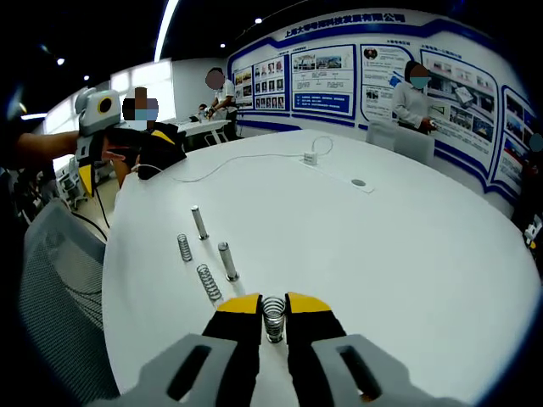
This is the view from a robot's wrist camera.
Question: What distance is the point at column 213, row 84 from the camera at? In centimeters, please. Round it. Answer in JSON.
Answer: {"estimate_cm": 200}

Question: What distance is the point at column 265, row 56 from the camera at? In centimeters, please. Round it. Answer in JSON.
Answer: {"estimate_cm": 246}

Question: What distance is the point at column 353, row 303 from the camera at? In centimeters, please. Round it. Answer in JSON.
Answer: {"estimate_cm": 17}

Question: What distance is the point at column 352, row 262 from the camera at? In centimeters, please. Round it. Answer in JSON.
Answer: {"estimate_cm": 22}

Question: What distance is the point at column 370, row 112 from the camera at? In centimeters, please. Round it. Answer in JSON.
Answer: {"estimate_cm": 167}

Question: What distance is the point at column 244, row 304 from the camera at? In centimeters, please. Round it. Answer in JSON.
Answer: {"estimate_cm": 8}

